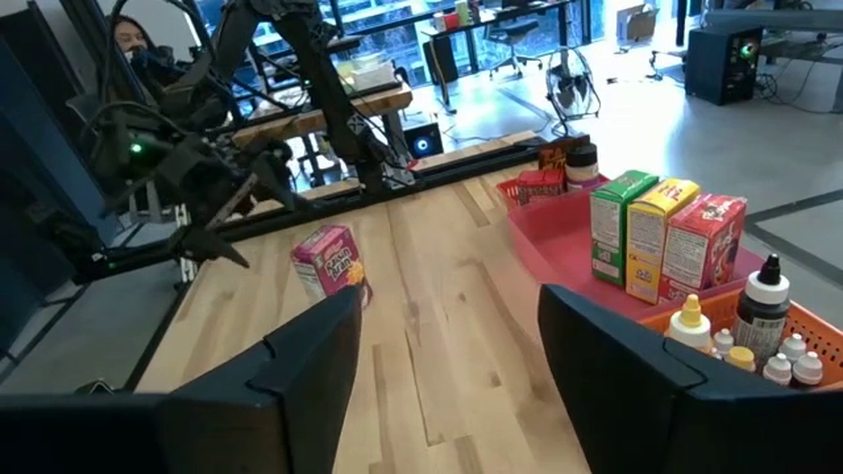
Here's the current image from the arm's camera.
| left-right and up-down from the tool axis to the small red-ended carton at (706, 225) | right 25.3 cm, down 7.4 cm |
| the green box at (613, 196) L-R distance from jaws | right 20.3 cm |
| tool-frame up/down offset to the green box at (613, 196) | down 7.1 cm |
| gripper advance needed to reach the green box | 35.9 cm |
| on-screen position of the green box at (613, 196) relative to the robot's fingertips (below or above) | above |
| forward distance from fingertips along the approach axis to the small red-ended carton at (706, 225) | 27.3 cm |
